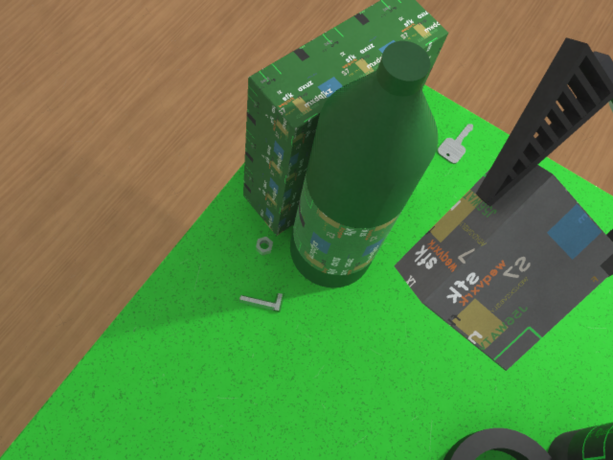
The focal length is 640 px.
The bottle near column 363, row 167 and the spot at pixel column 465, row 93: which one is nearer to the camera?
Comparing how far the bottle near column 363, row 167 and the spot at pixel column 465, row 93 are from the camera, the nearer is the bottle near column 363, row 167.
From this vantage point, how far off is the spot at pixel column 48, row 207?
From where the picture was taken, the spot at pixel column 48, row 207 is about 57.5 inches away.
distance from camera to the spot at pixel column 505, row 441?
The depth of the spot at pixel column 505, row 441 is 23.2 inches.
How far does the box near column 510, row 264 lie from the point of view of this shot?
Looking through the camera, the box near column 510, row 264 is about 11.2 inches away.
